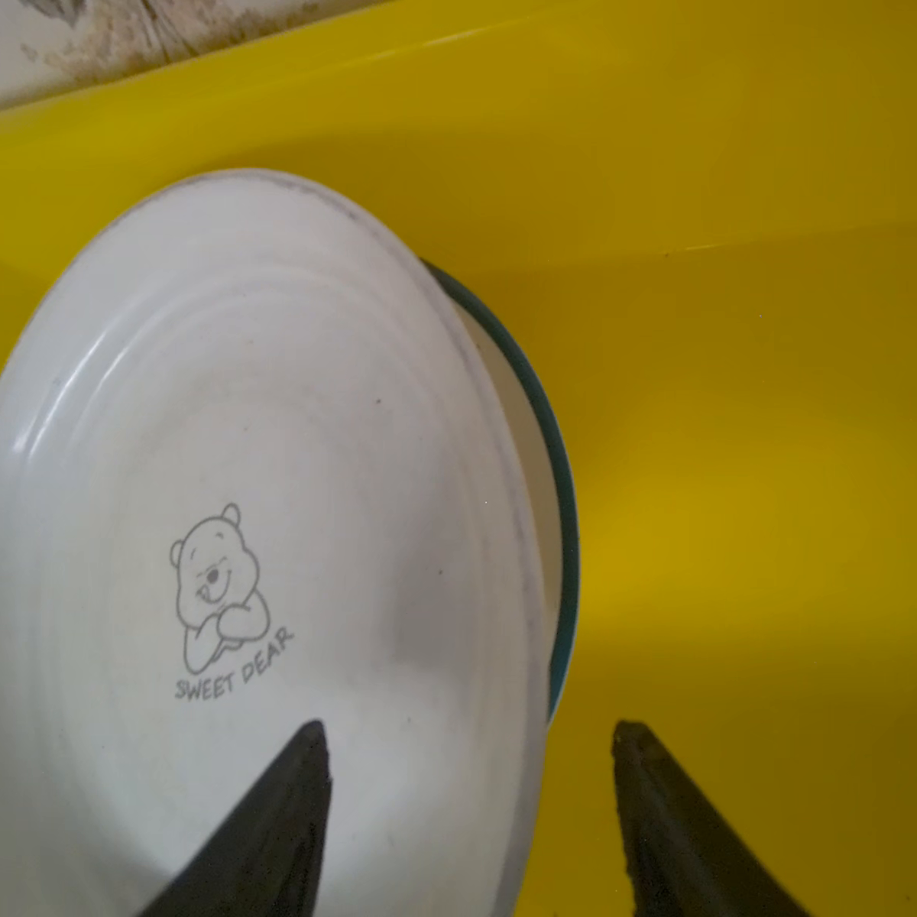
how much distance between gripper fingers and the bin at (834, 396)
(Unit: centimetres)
15.2 centimetres
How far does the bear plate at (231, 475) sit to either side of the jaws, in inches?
2.5 inches left
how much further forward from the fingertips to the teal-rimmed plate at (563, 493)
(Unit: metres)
0.044 metres
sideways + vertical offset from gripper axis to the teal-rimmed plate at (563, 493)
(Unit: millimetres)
25 millimetres right, then 24 millimetres up
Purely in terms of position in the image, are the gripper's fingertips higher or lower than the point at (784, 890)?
higher
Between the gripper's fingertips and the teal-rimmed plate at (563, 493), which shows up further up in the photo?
the teal-rimmed plate at (563, 493)
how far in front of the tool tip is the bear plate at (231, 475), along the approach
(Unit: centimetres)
6.4 centimetres
